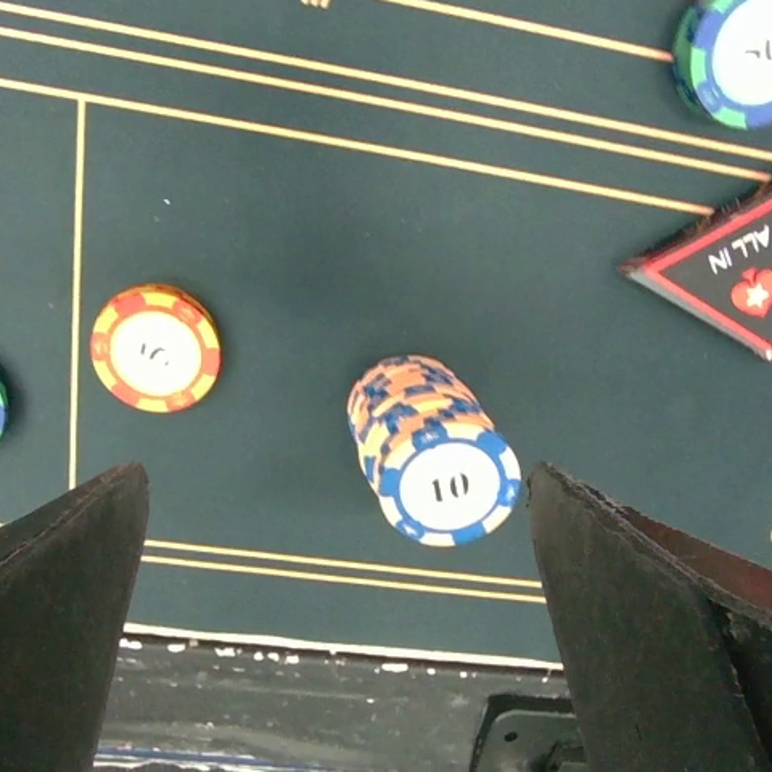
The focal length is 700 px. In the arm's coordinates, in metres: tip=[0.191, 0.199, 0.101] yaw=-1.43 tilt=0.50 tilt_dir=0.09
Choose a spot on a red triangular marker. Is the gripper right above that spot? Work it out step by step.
Red triangular marker: at (729, 269)
Where the gripper would land: (328, 387)
Gap right in the image: about 0.127 m
Gap up in the image: about 0.041 m
Image right, in the arm's axes = (cos(yaw), sin(yaw)) = (cos(-1.43), sin(-1.43)) = (0.140, -0.990)
Image up, in the arm's axes = (-sin(yaw), cos(yaw)) = (0.990, 0.140)
Move = gap right * image right + gap up * image up = 0.127 * (0.140, -0.990) + 0.041 * (0.990, 0.140) = (0.058, -0.120) m
New position = tip + move = (0.191, 0.199) + (0.058, -0.120) = (0.249, 0.079) m
Distance to move = sqrt(0.058^2 + (-0.120)^2) = 0.133 m
Lined up (within 0.02 m)? 0.133 >= 0.02, so no
